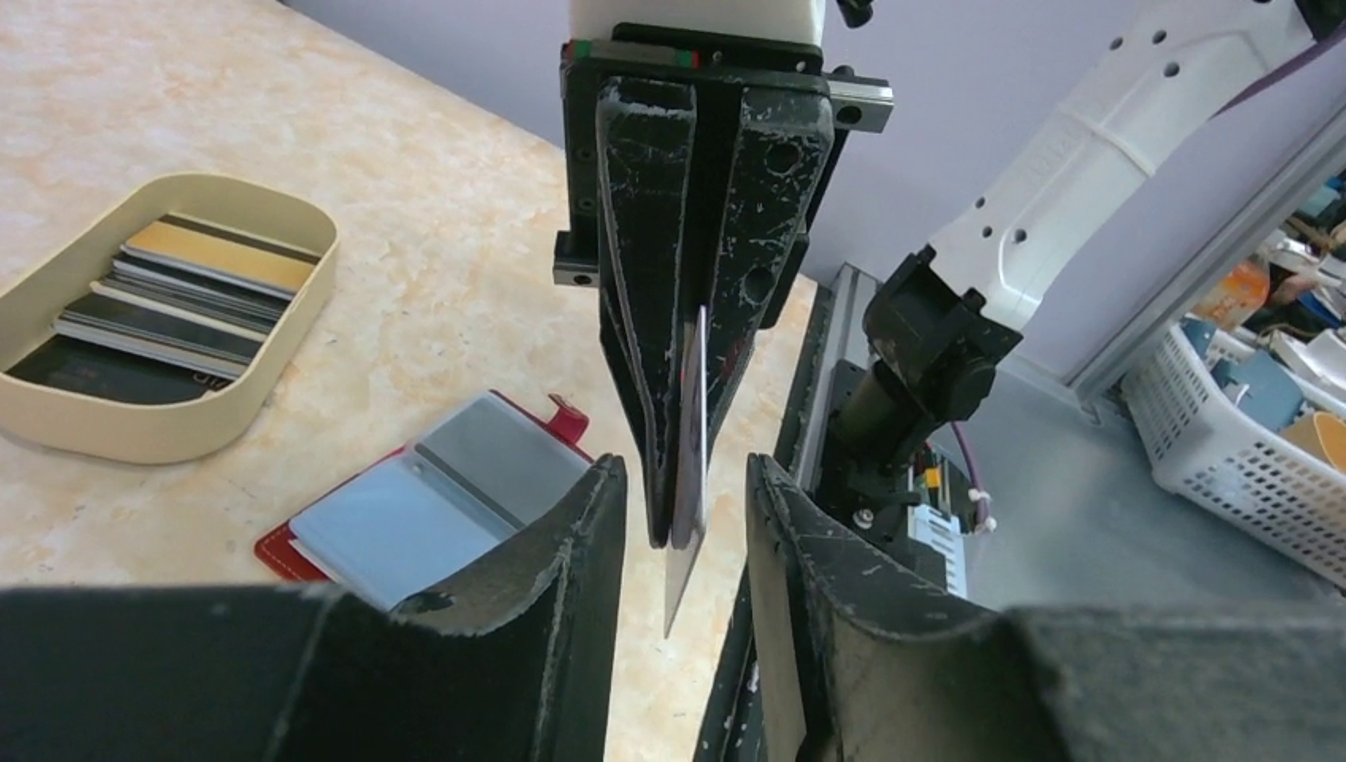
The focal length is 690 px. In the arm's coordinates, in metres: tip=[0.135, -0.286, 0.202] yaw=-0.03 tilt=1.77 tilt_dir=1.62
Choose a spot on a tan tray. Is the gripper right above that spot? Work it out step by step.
Tan tray: at (57, 419)
Spot straight below the gripper: below the picture
Gap right in the picture ≈ -0.212 m
Gap up in the picture ≈ 0.099 m
Picture right, in the arm's axes = (cos(yaw), sin(yaw)) = (cos(-0.03), sin(-0.03)) = (1.000, -0.030)
Picture up, in the arm's axes = (-sin(yaw), cos(yaw)) = (0.030, 1.000)
Move = gap right * picture right + gap up * picture up = -0.212 * (1.000, -0.030) + 0.099 * (0.030, 1.000) = (-0.209, 0.105) m
New position = tip + move = (0.135, -0.286) + (-0.209, 0.105) = (-0.074, -0.181) m
Distance to move = sqrt((-0.209)^2 + 0.105^2) = 0.234 m
Lined up (within 0.02 m)? 0.234 >= 0.02, so no
